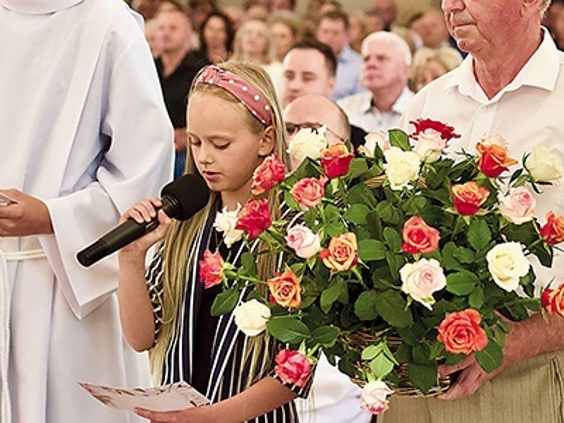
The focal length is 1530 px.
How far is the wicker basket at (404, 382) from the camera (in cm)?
267.0
